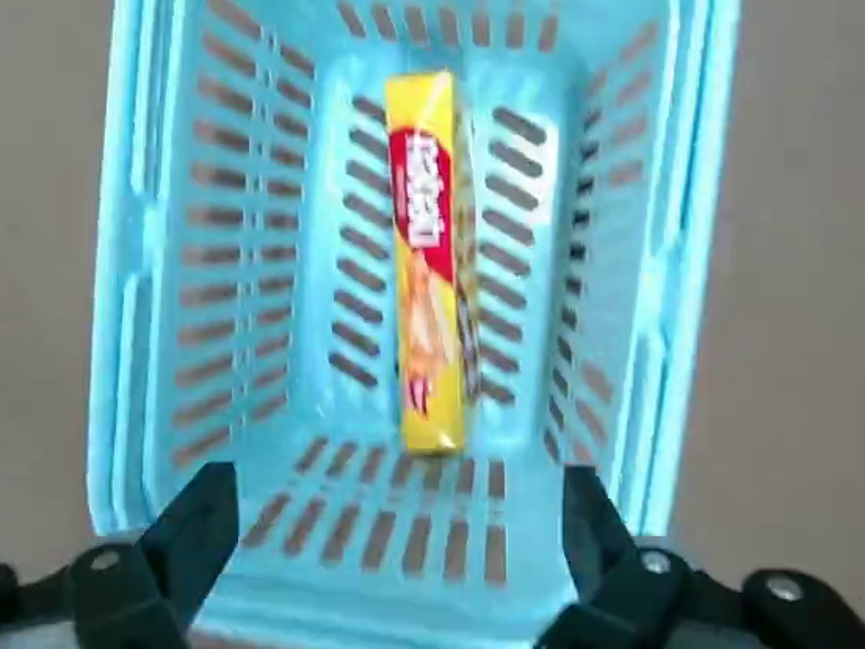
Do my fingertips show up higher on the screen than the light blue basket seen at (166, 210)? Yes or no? no
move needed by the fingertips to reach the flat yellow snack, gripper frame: right: 0 mm / up: 30 mm / forward: 162 mm
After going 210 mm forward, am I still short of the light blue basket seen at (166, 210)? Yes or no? no
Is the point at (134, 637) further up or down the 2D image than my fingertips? down
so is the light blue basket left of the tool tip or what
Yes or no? yes
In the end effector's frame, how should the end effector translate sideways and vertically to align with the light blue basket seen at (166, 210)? left: 107 mm / up: 67 mm
